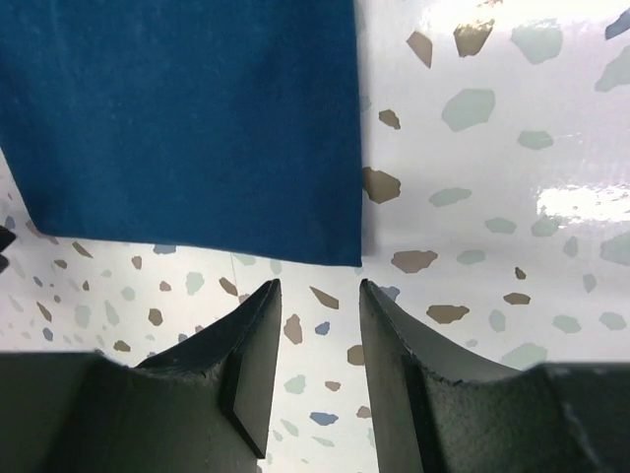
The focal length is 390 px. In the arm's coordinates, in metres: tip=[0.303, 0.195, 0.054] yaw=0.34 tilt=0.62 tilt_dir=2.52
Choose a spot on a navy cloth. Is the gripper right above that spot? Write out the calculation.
Navy cloth: pixel (164, 122)
Where the gripper would land: (354, 249)
Offset right in the image ≈ -0.099 m
Offset up in the image ≈ 0.056 m
Image right, in the arm's axes = (cos(yaw), sin(yaw)) = (cos(0.34), sin(0.34)) = (0.943, 0.333)
Image up, in the arm's axes = (-sin(yaw), cos(yaw)) = (-0.333, 0.943)
Move = offset right × image right + offset up × image up = -0.099 × (0.943, 0.333) + 0.056 × (-0.333, 0.943) = (-0.112, 0.020) m
New position = tip + move = (0.303, 0.195) + (-0.112, 0.020) = (0.191, 0.215) m
Length of the move = √((-0.112)² + 0.020²) = 0.114 m
Lined up (within 0.02 m)? 0.114 ≥ 0.02, so no
